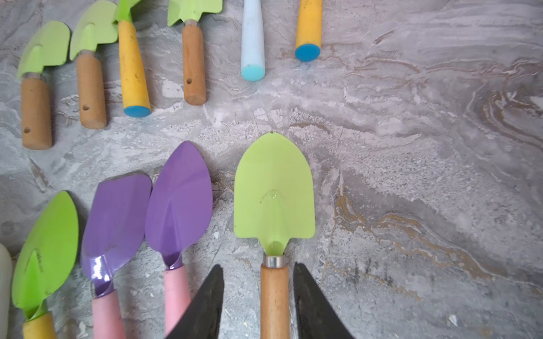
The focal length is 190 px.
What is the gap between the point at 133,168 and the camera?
0.21 metres

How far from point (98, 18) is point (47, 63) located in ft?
0.27

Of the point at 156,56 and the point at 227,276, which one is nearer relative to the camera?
the point at 227,276

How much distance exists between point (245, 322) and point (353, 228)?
12.4 cm

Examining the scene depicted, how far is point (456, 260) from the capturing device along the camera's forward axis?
15.3 centimetres

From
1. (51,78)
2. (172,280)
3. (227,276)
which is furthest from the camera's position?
(51,78)

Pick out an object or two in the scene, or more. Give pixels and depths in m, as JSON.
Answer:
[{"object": "purple trowel", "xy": [179, 199], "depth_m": 0.173}]

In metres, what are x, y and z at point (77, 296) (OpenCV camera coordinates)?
(-0.184, 0.122, 0.191)

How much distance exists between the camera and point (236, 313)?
0.17 m

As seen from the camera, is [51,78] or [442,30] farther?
[51,78]

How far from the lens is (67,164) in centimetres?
22.3

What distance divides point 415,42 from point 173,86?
0.27 m

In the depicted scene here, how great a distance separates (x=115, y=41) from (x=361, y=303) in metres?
0.37

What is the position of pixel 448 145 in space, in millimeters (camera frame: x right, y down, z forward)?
(169, -18, 171)

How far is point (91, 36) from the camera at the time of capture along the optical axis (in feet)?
0.77

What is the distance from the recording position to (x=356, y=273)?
0.16 meters

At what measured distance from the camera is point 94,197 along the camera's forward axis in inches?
7.86

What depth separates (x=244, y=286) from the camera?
0.17m
